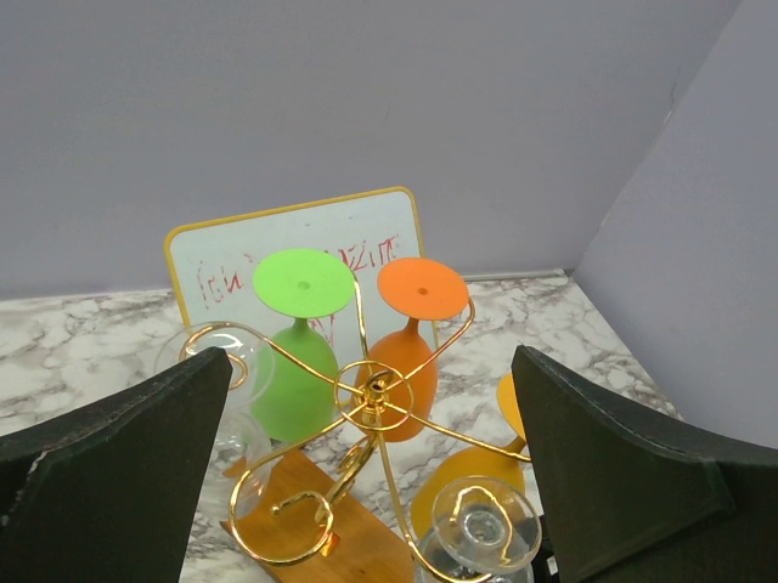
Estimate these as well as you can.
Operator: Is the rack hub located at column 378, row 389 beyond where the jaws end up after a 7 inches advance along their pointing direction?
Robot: no
